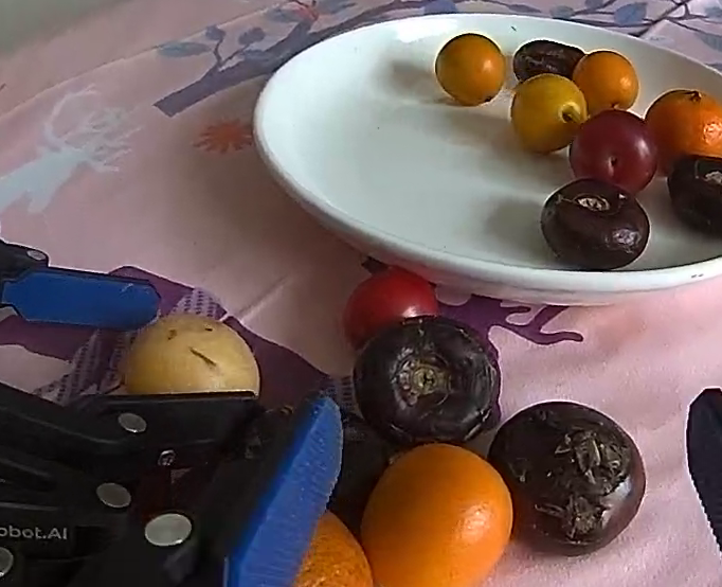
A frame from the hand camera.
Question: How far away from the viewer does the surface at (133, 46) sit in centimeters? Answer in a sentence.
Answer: The surface at (133, 46) appears at a camera distance of 43.5 centimetres.

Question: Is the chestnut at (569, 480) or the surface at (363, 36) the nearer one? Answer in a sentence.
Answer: Measured from the camera, the closer of the chestnut at (569, 480) and the surface at (363, 36) is the chestnut at (569, 480).

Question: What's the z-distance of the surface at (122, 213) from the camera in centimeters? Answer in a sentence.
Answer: Along the camera's viewing axis, the surface at (122, 213) is 29.1 centimetres out.

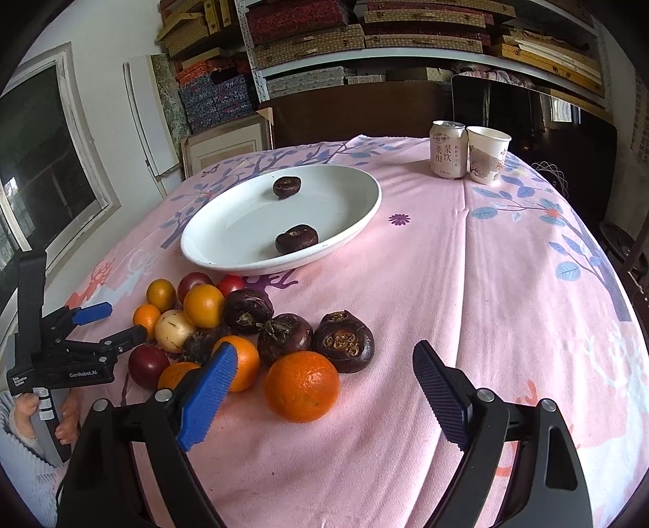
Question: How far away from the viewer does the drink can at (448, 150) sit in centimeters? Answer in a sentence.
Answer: The drink can at (448, 150) appears at a camera distance of 31.5 centimetres.

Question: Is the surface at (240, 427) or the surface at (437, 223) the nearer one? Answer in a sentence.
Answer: Measured from the camera, the closer of the surface at (240, 427) and the surface at (437, 223) is the surface at (240, 427).

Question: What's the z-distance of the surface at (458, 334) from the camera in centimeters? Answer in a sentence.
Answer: Along the camera's viewing axis, the surface at (458, 334) is 16.3 centimetres out.

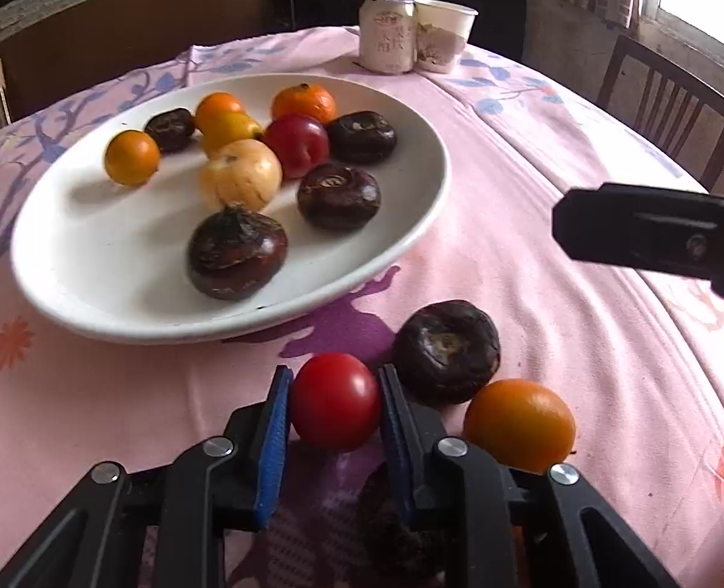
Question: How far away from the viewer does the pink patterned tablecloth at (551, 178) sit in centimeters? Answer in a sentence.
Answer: The pink patterned tablecloth at (551, 178) appears at a camera distance of 24.6 centimetres.

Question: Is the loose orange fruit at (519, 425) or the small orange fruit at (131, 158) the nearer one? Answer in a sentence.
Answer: Measured from the camera, the closer of the loose orange fruit at (519, 425) and the small orange fruit at (131, 158) is the loose orange fruit.

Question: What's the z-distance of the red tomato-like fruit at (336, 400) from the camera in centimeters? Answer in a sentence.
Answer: Along the camera's viewing axis, the red tomato-like fruit at (336, 400) is 10.2 centimetres out.

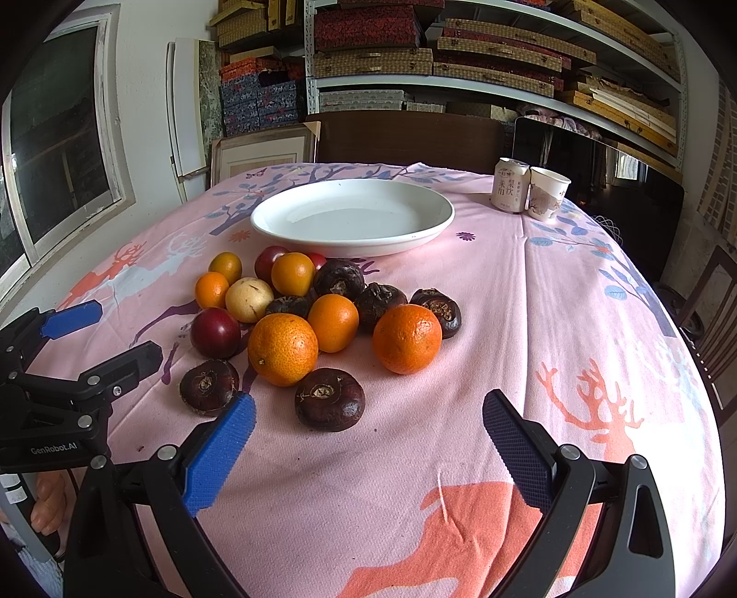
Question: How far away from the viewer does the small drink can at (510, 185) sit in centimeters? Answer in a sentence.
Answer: The small drink can at (510, 185) appears at a camera distance of 39.4 centimetres.

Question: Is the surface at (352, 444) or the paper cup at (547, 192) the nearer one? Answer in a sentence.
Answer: Measured from the camera, the closer of the surface at (352, 444) and the paper cup at (547, 192) is the surface at (352, 444).

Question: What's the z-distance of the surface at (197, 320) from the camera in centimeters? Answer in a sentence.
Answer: Along the camera's viewing axis, the surface at (197, 320) is 18.6 centimetres out.

